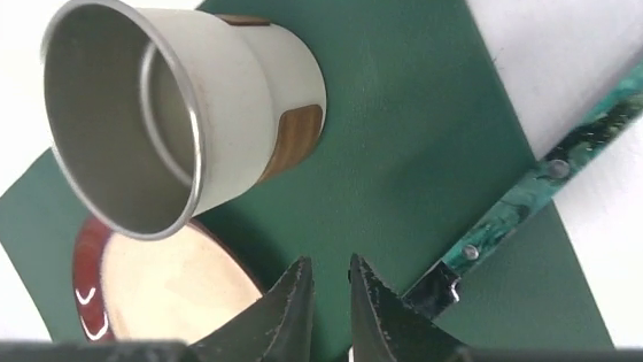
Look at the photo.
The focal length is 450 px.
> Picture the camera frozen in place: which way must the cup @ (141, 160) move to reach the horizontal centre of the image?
right
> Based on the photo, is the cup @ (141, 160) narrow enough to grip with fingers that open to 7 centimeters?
nope
